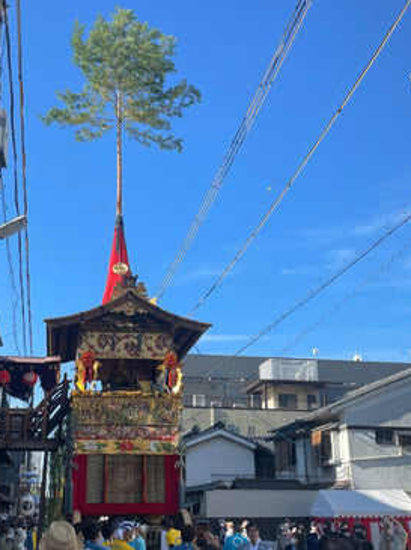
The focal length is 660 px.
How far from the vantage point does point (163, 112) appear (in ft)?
75.3

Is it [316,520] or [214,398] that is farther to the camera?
[214,398]

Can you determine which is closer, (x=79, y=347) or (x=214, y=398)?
(x=79, y=347)

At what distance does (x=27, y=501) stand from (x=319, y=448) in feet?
64.2

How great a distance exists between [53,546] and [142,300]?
16698mm

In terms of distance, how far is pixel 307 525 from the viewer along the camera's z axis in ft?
91.8

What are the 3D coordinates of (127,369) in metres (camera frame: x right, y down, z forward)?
(-2.67, 3.23, 22.11)

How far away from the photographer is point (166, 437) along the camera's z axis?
19.3m

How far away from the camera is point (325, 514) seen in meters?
23.6

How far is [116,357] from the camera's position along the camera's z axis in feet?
66.1

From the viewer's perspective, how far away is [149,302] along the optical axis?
20.4 m

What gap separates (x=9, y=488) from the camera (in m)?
41.1

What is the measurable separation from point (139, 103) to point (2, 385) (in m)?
10.7

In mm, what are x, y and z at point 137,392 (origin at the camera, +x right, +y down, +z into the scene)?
(-2034, 3521, 19479)

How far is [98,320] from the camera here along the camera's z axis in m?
20.3

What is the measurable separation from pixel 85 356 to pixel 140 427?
109 inches

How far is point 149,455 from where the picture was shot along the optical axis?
19637 mm

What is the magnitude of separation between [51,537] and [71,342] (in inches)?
722

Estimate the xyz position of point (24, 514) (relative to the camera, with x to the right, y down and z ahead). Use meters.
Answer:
(-12.22, 16.20, 43.33)

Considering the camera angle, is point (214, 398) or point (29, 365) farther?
point (214, 398)

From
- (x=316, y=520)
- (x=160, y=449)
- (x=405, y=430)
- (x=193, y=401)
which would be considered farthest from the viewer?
(x=193, y=401)

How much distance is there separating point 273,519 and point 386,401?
7346 millimetres

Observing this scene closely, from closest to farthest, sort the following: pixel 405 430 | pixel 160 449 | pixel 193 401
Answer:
pixel 160 449 → pixel 405 430 → pixel 193 401
